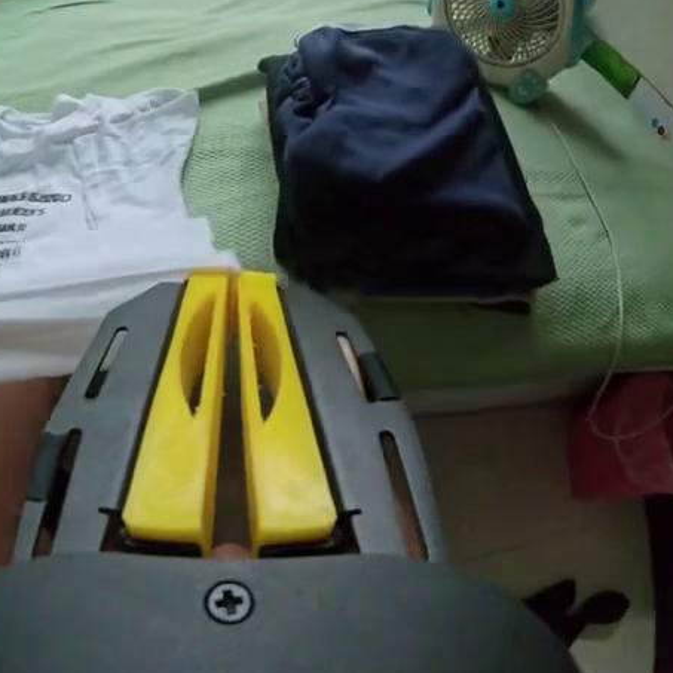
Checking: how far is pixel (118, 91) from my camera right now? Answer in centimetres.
47.1 centimetres.

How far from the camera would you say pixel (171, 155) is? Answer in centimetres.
41.5 centimetres.

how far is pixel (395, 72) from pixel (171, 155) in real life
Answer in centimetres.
26.7 centimetres.

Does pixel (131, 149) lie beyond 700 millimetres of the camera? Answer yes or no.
No.

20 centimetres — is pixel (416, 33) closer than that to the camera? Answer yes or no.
No.

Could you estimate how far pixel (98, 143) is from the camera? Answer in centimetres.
40.8 centimetres.

